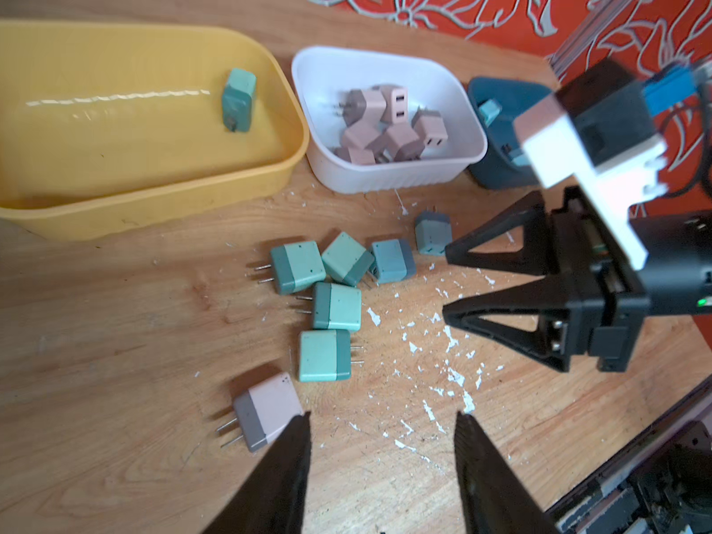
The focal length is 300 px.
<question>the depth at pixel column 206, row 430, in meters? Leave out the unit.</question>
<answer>0.249</answer>
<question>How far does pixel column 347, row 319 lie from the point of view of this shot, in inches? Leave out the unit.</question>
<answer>11.3</answer>
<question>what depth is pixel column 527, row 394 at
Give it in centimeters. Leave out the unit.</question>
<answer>35.0</answer>
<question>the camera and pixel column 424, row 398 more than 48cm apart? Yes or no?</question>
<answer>No.</answer>
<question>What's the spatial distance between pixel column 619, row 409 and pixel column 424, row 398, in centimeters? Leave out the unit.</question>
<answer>30.1</answer>
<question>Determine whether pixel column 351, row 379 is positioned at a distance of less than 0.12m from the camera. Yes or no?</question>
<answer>No.</answer>
